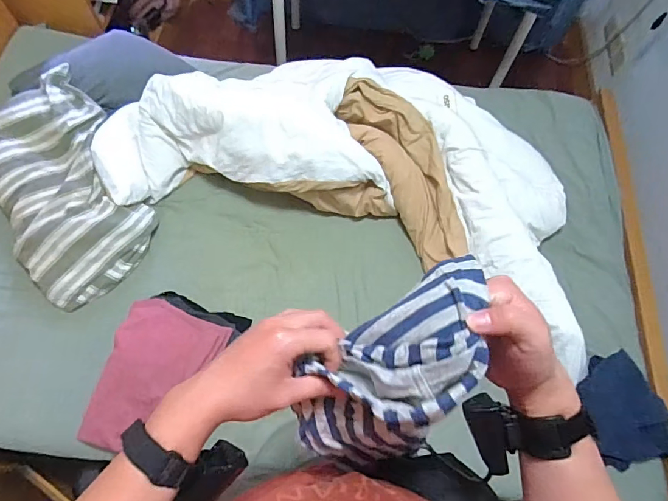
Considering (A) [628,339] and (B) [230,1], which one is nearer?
(A) [628,339]

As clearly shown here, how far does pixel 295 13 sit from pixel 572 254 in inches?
79.81

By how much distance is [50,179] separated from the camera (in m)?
1.186

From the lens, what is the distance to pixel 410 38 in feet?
7.677

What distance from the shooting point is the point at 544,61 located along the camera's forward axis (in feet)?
6.466

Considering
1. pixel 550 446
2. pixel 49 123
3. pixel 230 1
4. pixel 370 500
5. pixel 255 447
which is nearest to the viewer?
pixel 550 446

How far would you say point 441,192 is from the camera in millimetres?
1228

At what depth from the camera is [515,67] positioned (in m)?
1.968

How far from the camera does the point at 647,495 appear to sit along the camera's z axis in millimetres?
1025

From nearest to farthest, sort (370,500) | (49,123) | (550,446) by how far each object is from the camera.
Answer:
1. (550,446)
2. (370,500)
3. (49,123)

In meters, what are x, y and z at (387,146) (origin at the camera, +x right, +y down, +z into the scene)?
(0.151, -0.290, 1.227)

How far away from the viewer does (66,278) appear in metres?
1.126

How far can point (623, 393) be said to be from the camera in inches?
40.92

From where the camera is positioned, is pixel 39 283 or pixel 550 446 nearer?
pixel 550 446

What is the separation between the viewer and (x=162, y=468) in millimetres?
354

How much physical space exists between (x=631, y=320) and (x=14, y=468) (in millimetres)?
1641

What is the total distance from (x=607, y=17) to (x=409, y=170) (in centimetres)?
182.7

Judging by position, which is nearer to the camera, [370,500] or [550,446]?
[550,446]

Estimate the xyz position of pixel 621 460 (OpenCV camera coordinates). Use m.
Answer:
(0.684, 0.500, 1.043)

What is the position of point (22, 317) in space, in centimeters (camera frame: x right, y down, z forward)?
(-78.4, 16.7, 110.1)

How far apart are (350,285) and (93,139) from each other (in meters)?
0.820

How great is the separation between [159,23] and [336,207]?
1685 millimetres

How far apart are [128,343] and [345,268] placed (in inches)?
22.87
